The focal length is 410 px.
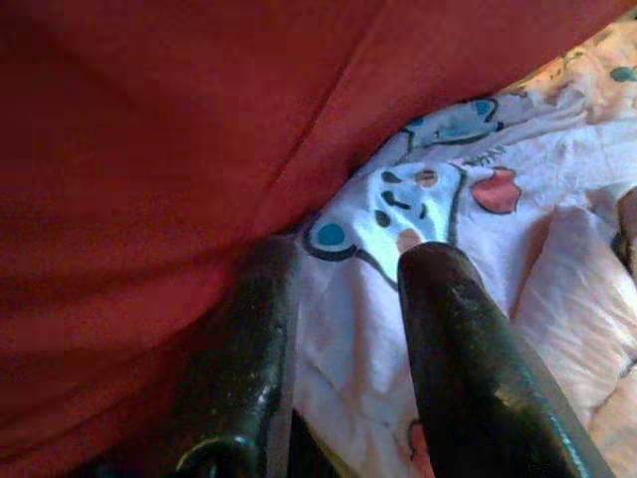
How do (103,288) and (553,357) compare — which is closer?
(103,288)

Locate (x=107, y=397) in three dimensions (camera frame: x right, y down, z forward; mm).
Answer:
(-178, 133, 330)

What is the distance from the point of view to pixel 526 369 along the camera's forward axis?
5.7 centimetres

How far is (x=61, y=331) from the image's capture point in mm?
206

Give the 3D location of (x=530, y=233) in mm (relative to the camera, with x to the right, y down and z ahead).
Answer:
(214, -5, 405)

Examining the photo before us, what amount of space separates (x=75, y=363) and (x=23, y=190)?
0.163 m

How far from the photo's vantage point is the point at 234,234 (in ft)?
0.916

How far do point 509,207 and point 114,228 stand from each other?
39.2 centimetres

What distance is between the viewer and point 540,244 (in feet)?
1.286

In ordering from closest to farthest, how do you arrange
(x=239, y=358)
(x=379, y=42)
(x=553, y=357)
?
(x=239, y=358) → (x=379, y=42) → (x=553, y=357)

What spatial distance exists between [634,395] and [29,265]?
0.358 meters

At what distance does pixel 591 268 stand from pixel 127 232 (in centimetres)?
34.6

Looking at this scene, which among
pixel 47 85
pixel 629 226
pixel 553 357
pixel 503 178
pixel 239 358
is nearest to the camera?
pixel 239 358

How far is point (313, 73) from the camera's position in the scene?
0.553 ft

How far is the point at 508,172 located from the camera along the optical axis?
0.447 metres

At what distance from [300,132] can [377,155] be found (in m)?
0.341

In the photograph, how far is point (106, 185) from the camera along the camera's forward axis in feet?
0.479

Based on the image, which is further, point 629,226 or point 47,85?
point 629,226

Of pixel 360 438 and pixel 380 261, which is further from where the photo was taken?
pixel 380 261

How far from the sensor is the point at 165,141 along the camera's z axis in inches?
5.76

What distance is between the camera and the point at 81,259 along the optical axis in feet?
0.566

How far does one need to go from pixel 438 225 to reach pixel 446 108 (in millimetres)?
259

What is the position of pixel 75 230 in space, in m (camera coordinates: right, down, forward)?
(-0.097, -0.003, 0.156)
